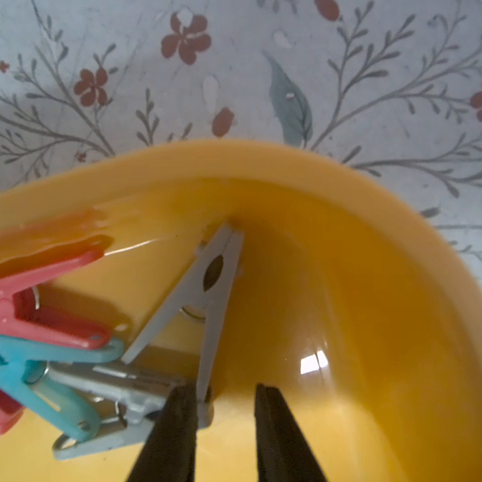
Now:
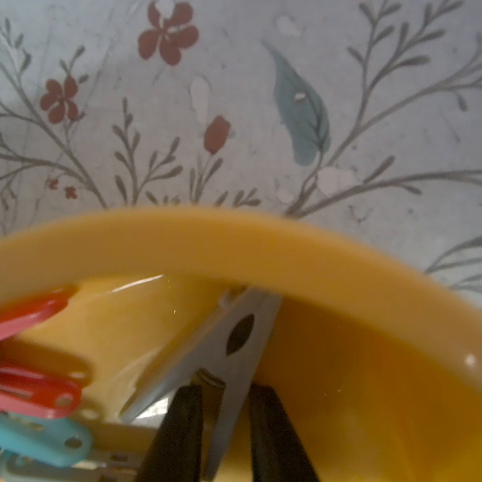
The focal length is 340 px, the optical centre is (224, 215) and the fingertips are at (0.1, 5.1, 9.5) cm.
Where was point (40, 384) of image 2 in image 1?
[75, 322]
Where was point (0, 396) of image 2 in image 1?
[43, 329]
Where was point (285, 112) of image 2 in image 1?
[278, 108]
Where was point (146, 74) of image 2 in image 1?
[167, 70]
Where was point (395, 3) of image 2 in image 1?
[364, 29]
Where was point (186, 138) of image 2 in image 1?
[197, 124]
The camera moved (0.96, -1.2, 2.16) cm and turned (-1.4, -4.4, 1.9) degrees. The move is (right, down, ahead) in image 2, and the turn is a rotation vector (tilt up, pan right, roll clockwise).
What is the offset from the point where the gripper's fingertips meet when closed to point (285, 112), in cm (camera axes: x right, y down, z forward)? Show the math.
Same point in image 1: (278, 108)
Lens distortion: small, but non-square pixels can throw off triangulation
Estimated depth ≈ 9.3 cm
Right of the camera ≈ 1.7 cm
Down from the camera ≈ -2.6 cm
From the fingertips = (right, down, depth) − fingertips = (1.7, -2.6, 9.3) − (0.1, 5.1, 9.5) = (1.6, -7.7, -0.2) cm
Between the fingers? no
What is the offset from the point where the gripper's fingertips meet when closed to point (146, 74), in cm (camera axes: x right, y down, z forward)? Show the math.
Same point in image 1: (167, 70)
Lens distortion: small
Without the rotation = (167, 70) rotated by (1.4, 4.4, -1.9) degrees = (188, 63)
Disparity in x = 188 − 146 = 42 px
Pixels from centre = 188 − 224 = -36 px
Depth = (focal length × move right − pixels from centre × move ahead) / disparity = (340 × 0.96 − (-36) × 2.16) / 42 = (326.4 − (-77.76)) / 42 = 404.16 / 42 = 9.6 cm
Right of the camera ≈ -2.2 cm
Down from the camera ≈ -3.7 cm
From the fingertips = (right, down, depth) − fingertips = (-2.2, -3.7, 9.6) − (0.1, 5.1, 9.5) = (-2.3, -8.8, 0.1) cm
Between the fingers? no
